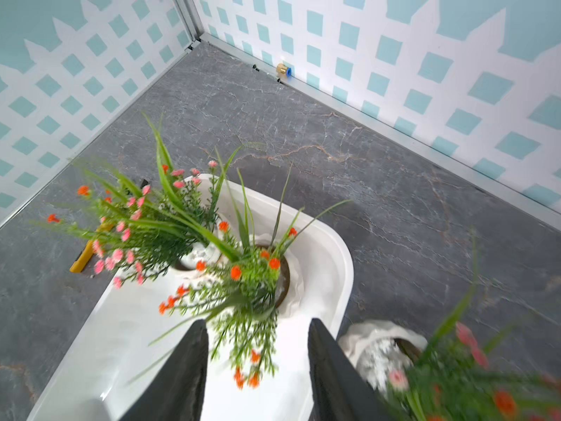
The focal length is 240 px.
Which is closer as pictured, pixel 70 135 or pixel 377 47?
pixel 377 47

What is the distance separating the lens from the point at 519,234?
0.304m

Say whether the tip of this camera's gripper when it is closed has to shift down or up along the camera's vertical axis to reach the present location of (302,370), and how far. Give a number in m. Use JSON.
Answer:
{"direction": "down", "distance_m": 0.119}

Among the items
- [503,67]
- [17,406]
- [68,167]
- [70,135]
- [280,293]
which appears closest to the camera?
[280,293]

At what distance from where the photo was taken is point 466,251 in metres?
0.304

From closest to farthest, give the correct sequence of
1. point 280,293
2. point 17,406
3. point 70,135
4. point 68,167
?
1. point 280,293
2. point 17,406
3. point 68,167
4. point 70,135

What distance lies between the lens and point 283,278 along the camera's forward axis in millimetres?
235

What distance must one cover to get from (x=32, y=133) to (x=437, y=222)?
0.728 metres

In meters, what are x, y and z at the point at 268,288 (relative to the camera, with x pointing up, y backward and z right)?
(-0.058, -0.189, -0.011)

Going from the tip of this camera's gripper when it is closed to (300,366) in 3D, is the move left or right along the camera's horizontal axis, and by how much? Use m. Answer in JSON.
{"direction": "right", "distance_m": 0.029}

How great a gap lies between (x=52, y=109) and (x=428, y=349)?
686mm

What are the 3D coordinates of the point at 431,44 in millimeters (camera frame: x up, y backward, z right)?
(180, -287, 173)

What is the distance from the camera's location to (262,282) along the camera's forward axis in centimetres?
18.2

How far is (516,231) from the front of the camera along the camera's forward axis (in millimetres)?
306

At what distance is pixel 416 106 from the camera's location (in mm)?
351

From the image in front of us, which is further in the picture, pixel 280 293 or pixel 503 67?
pixel 503 67

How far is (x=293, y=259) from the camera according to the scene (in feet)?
0.803

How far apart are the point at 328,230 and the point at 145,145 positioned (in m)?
0.385

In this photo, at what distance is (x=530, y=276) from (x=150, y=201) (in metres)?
0.414

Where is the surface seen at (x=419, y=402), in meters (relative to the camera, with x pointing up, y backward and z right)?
(-0.106, -0.151, 0.082)

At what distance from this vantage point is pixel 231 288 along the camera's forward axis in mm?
187

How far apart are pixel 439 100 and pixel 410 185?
4.22 inches

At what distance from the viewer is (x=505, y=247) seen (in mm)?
301

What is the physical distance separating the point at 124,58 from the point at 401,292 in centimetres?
66.3

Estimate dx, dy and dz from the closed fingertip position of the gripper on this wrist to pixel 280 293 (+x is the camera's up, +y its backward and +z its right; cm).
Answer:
(-2.6, -13.5, 0.7)

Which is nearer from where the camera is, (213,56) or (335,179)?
(335,179)

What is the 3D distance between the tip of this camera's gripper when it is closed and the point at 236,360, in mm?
101
